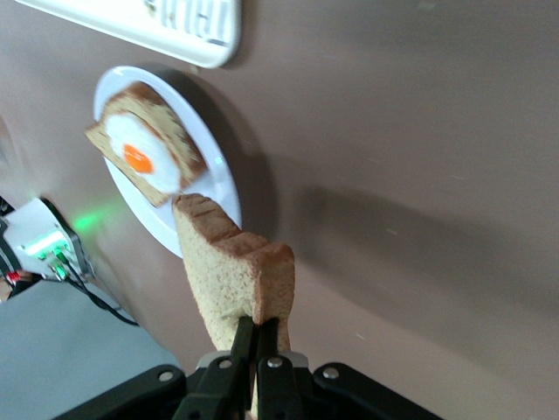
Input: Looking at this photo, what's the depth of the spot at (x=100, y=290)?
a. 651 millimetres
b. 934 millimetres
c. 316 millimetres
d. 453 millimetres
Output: b
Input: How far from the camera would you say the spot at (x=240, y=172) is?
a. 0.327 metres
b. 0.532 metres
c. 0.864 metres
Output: a
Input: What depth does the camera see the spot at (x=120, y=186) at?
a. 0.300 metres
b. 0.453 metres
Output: b
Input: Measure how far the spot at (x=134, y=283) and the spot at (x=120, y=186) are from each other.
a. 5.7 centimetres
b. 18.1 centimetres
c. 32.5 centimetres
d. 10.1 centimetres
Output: c
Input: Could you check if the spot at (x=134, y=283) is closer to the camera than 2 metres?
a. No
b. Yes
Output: b
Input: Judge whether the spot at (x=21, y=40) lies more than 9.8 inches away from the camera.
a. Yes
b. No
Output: a
